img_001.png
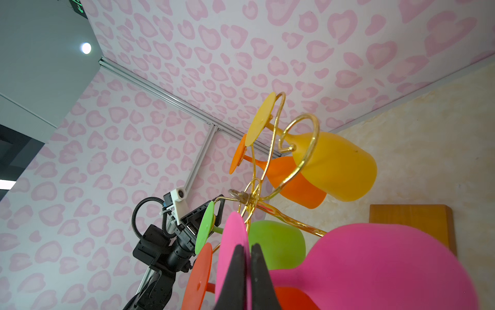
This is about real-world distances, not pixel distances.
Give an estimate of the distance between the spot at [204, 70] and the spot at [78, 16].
~207 centimeters
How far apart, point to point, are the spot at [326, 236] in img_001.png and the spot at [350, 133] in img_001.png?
Estimated: 51 centimeters.
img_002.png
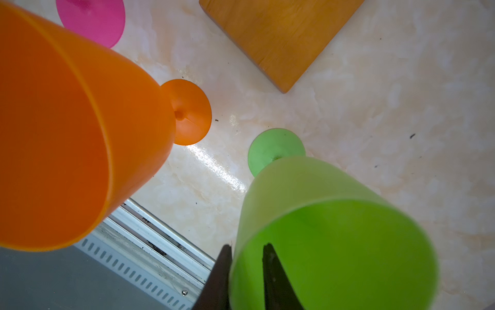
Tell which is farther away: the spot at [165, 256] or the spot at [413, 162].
The farther one is the spot at [165, 256].
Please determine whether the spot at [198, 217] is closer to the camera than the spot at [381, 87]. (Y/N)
N.
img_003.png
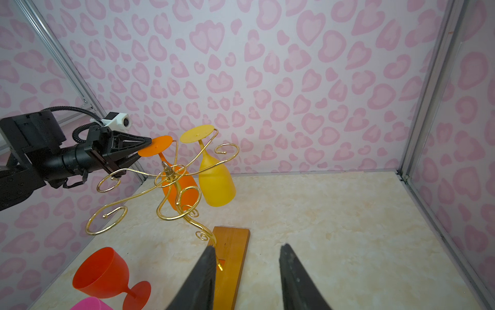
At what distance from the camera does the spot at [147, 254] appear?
That's 57 centimeters.
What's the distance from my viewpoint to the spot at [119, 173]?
The spot at [119, 173] sits about 39 centimeters away.
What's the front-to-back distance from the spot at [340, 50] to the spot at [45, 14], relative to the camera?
About 13 centimeters.
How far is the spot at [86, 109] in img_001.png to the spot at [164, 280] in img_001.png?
Close to 75 centimeters.
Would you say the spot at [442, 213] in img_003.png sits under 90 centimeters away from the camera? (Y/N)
Y.
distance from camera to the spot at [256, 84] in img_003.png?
I'd estimate 58 centimeters.
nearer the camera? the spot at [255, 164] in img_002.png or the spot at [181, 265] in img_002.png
The closer one is the spot at [255, 164] in img_002.png.
